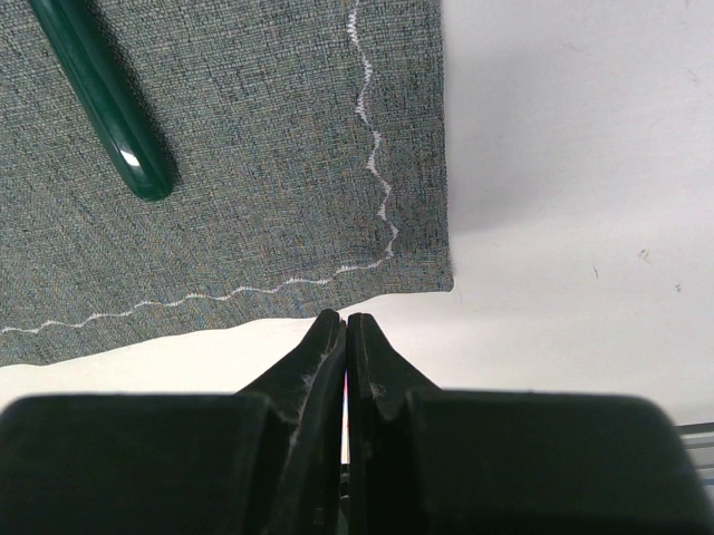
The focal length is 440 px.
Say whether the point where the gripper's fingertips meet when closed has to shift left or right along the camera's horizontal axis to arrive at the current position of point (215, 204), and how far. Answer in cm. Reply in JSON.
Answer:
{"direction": "left", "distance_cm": 4.7}

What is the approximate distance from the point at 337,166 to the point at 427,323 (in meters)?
0.086

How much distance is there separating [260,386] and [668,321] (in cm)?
20.1

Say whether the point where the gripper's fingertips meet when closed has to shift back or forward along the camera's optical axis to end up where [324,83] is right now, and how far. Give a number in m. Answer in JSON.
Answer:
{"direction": "back", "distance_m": 0.019}

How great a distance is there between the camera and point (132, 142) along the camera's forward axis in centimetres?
13.4

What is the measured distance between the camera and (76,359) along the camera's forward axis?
0.207 meters

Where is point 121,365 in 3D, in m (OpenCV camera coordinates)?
(-0.113, 0.049, 0.210)

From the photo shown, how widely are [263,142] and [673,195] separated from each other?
147mm

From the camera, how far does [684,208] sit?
0.160 metres

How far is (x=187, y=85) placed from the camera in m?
0.131

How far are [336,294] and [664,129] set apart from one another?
12.9 cm

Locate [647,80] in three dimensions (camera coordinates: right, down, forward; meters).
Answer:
(0.089, -0.056, 0.131)

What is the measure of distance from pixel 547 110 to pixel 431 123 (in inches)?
1.44

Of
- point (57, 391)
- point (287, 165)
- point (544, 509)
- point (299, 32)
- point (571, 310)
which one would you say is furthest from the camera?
point (57, 391)

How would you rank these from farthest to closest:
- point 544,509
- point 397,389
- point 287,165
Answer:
point 287,165 > point 397,389 > point 544,509

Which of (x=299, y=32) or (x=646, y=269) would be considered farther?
(x=646, y=269)

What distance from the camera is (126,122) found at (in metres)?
0.131

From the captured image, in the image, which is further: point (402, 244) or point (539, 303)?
point (539, 303)

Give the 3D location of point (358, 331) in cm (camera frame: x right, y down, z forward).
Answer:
(0.1, 1.8, 11.7)

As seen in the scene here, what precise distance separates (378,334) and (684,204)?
13.0 cm

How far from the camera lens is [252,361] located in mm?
211

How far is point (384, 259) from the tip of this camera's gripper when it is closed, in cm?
3.4

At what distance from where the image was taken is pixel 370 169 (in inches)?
5.84

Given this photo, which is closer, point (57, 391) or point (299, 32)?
point (299, 32)

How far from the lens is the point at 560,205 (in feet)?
0.522

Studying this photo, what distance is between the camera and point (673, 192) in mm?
156

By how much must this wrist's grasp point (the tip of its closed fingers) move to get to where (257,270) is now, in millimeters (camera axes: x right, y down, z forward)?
(-36, -16, 25)
